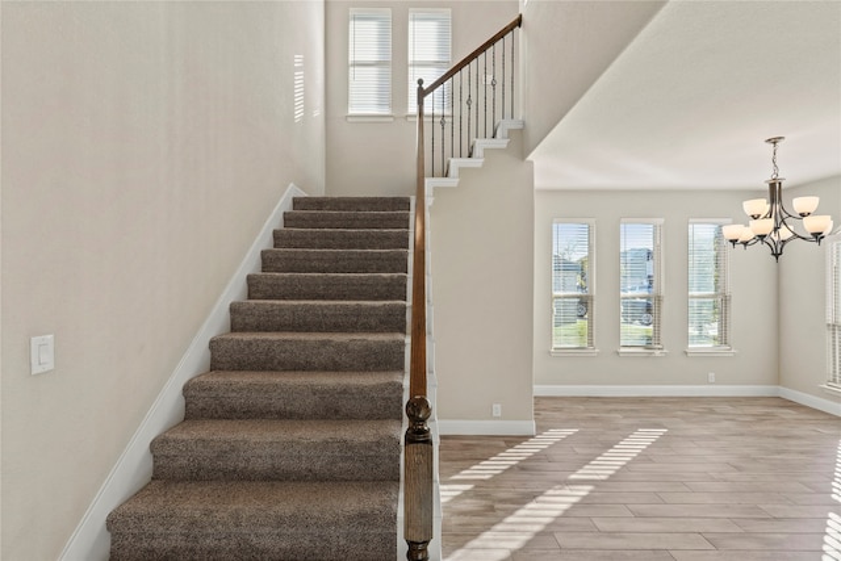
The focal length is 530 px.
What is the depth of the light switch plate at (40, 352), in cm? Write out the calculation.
Edge pixels: (42, 335), (42, 373)
Actual size ≈ 12.1 cm
Size in pixels = 373 − 335 = 38 px
Distance = focal length × actual size ÷ size in pixels = 530 × 12.1 ÷ 38 = 168.8 cm
